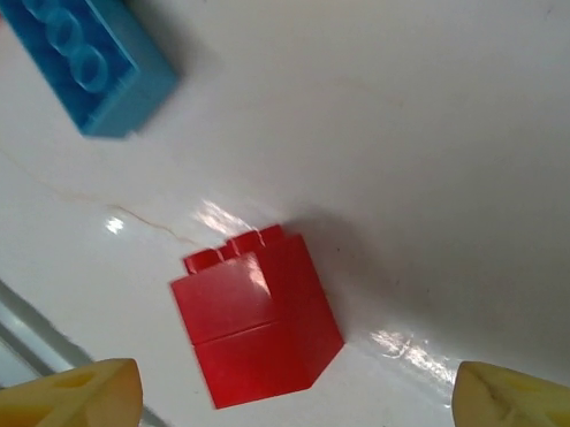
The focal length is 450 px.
<question>Which has the larger distance to the camera, the red lego near <259, 319> or the surface at <188, 55>?</question>
<answer>The surface at <188, 55>.</answer>
<question>Which has the larger distance to the camera, the surface at <71, 249> or the surface at <281, 45>?</question>
<answer>The surface at <71, 249>.</answer>
<question>Which has the larger distance to the camera, the surface at <29, 6> or the surface at <513, 200>?</question>
<answer>The surface at <29, 6>.</answer>
